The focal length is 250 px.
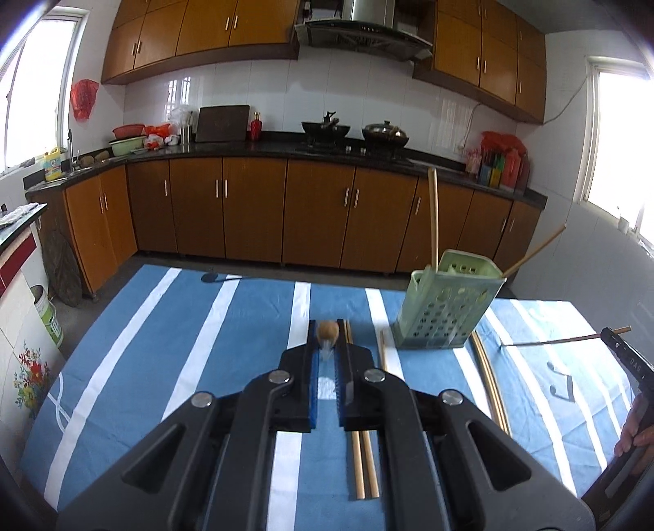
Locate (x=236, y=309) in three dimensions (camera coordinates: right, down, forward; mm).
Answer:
(-139, 66, 370)

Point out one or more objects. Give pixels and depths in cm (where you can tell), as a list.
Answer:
- green perforated utensil holder (443, 310): 30.5 cm
- wooden chopstick (328, 330)

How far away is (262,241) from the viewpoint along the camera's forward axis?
148.3 cm

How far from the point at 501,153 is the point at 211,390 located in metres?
2.217

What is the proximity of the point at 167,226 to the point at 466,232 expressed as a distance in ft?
6.452

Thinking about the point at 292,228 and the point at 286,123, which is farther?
the point at 286,123

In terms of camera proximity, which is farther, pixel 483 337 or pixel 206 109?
pixel 206 109

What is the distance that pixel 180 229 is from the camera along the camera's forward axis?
4.641ft

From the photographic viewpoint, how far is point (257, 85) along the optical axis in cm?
143.5

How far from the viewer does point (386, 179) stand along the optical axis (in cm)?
130.4

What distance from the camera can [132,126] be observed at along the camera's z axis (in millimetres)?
1243

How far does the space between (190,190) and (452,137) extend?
1.939 m

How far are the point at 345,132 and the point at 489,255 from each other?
1318 millimetres

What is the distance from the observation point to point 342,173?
128.6 centimetres

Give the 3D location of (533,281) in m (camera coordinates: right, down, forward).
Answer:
(1.619, 0.114, 1.463)

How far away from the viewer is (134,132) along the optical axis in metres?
1.297

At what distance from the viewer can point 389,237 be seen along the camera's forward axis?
1.493 metres

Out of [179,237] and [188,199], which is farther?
[179,237]
